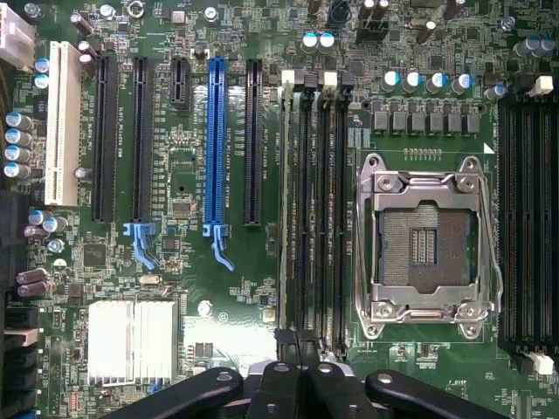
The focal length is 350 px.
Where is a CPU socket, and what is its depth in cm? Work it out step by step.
Position in the image: (425, 259)
Edges: (427, 322), (428, 172)
Apparent size = √((428 − 427)² + (322 − 172)²) = 150 px
Real size ≈ 8.2 cm
Depth = focal length × real size / apparent size = 350 × 8.2 / 150 = 19.1 cm
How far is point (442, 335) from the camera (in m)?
0.19
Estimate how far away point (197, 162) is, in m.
0.19
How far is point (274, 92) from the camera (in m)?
0.19
